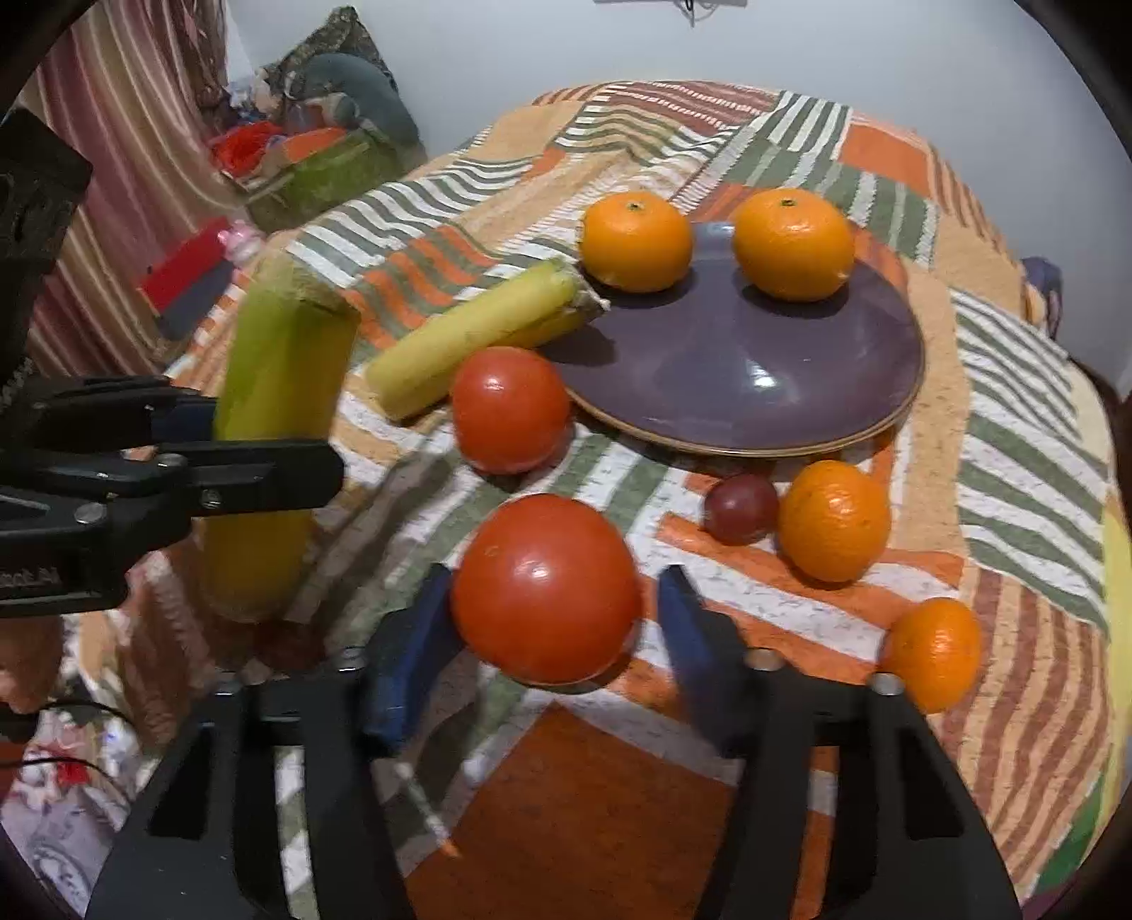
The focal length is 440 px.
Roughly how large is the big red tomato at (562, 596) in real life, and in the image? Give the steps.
Physical size ≈ 4.4 cm
Edge pixels: (467, 549), (630, 631)
Size in the image = √((630 − 467)² + (631 − 549)²) = 182 px
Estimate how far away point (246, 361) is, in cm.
8.6
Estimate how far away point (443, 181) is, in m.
0.36
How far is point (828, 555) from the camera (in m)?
0.10
